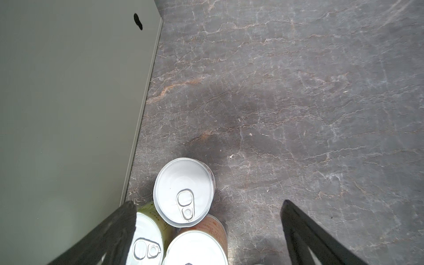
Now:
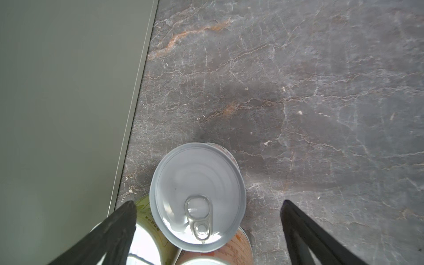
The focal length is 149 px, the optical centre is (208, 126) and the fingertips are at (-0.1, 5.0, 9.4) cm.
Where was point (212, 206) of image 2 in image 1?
[193, 196]
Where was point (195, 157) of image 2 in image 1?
[182, 167]
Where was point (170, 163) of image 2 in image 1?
[166, 172]
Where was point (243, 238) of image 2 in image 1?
[219, 225]
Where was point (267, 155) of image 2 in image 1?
[232, 165]
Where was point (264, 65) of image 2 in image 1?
[225, 105]
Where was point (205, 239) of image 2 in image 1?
[190, 218]
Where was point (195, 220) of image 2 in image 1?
[183, 207]
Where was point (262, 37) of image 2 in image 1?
[223, 87]
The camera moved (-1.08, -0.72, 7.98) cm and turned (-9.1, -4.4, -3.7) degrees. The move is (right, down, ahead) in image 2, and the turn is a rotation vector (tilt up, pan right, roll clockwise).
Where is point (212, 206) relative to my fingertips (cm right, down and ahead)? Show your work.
Match in image 1: (193, 196)
Lens distortion: small
With the camera's turn undone = (193, 196) rotated by (9.1, 4.4, 3.7) degrees = (202, 168)
Parallax in y = 168 - 206 = -38 px
Pixels from centre = 168 - 126 = 42 px
Depth = (focal length * move down - pixels from centre * move ahead) / parallax = (149 * (-0.72) - 42 * 7.98) / (-38) = (-107.28 - 335.16) / (-38) = -442.44 / (-38) = 11.6 cm
Right of the camera ≈ 0.3 cm
Down from the camera ≈ 5.8 cm
Offset = (right, down, depth) - fingertips = (0.3, 5.8, 11.6) - (-0.1, 5.0, 9.4) = (0.4, 0.8, 2.2) cm
If I closed now, would that point be between the fingertips? no
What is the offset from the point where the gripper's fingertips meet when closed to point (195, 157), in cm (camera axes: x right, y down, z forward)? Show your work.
Match in image 1: (182, 167)
Lens distortion: small, but non-square pixels can throw off triangulation
Estimated depth ≈ 11.8 cm
Right of the camera ≈ -1.0 cm
Down from the camera ≈ 2.3 cm
Offset = (right, down, depth) - fingertips = (-1.0, 2.3, 11.8) - (-0.1, 5.0, 9.4) = (-0.9, -2.7, 2.4) cm
If I closed now, would that point be between the fingertips? no
